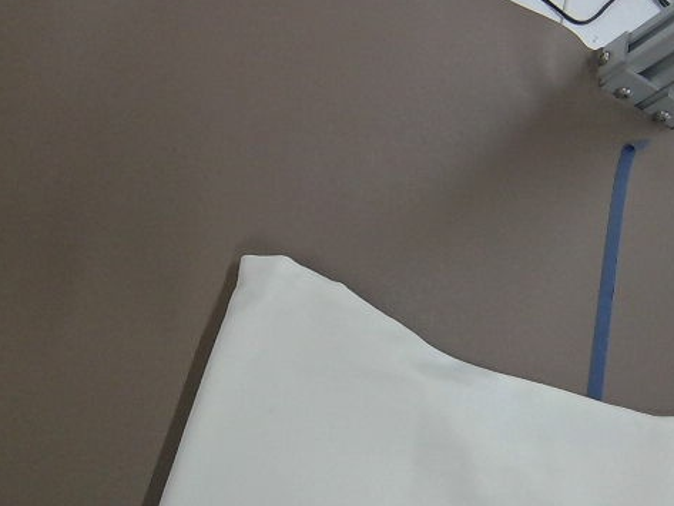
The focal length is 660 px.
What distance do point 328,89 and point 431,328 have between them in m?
0.14

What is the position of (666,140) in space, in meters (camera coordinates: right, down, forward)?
(0.216, -0.074, 0.448)

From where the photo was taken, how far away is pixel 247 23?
0.34 meters

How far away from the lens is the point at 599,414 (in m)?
0.36

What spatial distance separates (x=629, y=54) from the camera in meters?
0.41

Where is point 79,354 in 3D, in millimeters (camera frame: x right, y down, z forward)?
(-104, 41, 263)

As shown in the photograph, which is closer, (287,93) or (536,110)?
(287,93)

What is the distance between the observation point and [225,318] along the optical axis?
29.1cm

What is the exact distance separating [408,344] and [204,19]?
0.632 feet

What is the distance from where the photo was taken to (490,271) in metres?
0.36

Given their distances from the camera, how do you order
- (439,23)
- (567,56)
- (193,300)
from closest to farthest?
(193,300) → (439,23) → (567,56)

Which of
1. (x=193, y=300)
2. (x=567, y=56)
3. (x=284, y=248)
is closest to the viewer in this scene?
(x=193, y=300)

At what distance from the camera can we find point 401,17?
0.39m

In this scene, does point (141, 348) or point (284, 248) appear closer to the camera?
point (141, 348)

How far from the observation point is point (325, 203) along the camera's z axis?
33.0 centimetres

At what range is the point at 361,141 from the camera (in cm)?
34.9

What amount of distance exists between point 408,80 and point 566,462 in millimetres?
218

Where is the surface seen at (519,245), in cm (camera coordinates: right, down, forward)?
(10.0, -0.4, 37.3)

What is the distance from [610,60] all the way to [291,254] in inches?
10.00

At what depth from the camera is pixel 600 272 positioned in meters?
0.39

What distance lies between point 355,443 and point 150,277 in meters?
0.12

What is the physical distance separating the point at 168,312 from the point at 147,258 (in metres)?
0.03

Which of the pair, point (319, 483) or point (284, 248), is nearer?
point (319, 483)
